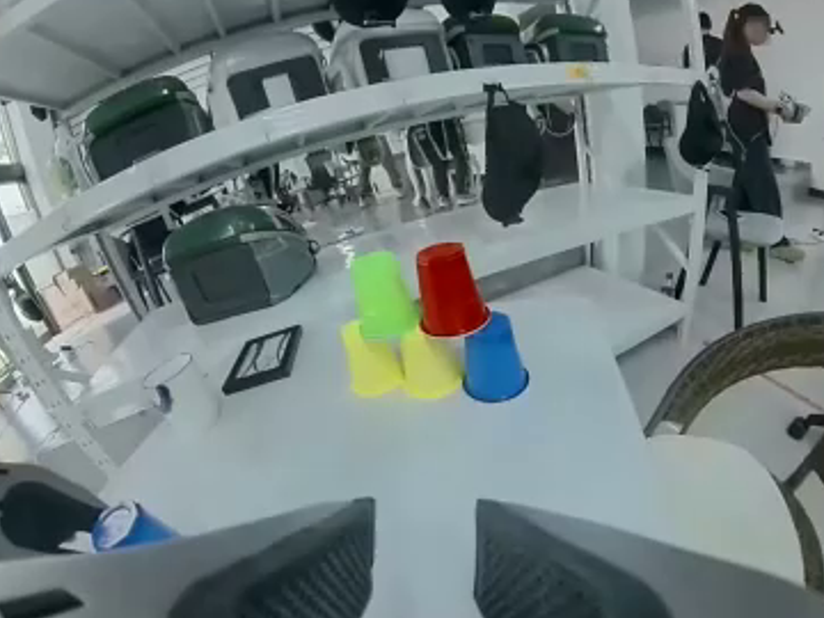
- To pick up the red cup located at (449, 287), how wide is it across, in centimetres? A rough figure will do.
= 5
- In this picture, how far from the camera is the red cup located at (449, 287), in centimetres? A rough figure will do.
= 32
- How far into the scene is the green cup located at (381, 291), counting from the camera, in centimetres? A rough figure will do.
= 34
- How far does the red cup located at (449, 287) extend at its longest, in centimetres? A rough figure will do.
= 9
